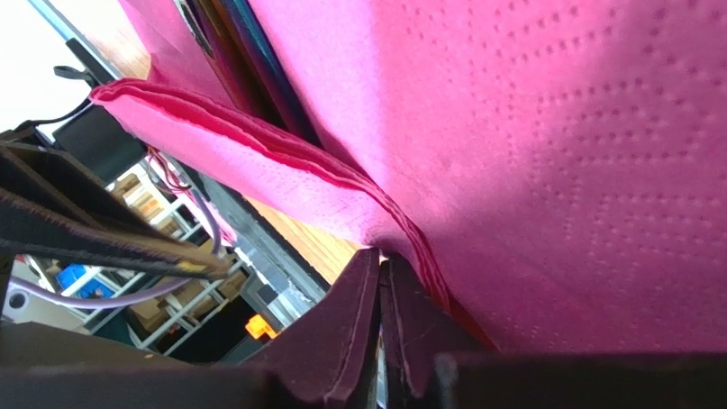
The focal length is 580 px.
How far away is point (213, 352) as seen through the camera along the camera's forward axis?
4834 millimetres

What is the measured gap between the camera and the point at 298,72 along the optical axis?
4.22 inches

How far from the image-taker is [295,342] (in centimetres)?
8.7

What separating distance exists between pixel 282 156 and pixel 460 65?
0.072m

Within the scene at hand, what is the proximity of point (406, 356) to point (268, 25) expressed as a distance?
61 millimetres

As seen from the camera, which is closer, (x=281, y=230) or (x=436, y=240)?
(x=436, y=240)

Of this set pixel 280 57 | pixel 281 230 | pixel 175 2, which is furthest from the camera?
pixel 281 230

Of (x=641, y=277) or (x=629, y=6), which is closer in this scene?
(x=629, y=6)

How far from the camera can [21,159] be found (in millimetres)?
193

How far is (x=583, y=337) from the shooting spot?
89mm

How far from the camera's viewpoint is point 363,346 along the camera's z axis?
0.085 metres

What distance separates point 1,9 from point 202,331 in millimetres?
4609

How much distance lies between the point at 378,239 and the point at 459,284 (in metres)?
0.025

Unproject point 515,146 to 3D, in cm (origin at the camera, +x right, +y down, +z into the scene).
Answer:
(1.7, -0.7, 6.5)

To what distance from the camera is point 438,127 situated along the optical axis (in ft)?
0.252

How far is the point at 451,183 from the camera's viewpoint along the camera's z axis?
0.286 ft

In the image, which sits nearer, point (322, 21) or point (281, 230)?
point (322, 21)

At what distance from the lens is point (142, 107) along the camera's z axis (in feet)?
0.489

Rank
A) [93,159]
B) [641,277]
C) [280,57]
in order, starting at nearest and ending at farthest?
[641,277], [280,57], [93,159]

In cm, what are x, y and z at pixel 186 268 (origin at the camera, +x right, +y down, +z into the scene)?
(-5.2, 1.9, 17.3)

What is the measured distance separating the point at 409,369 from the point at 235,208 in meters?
0.368

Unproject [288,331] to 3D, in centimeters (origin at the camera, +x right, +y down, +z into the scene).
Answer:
(-1.2, 2.0, 9.3)

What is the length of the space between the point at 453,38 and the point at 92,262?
0.139 metres
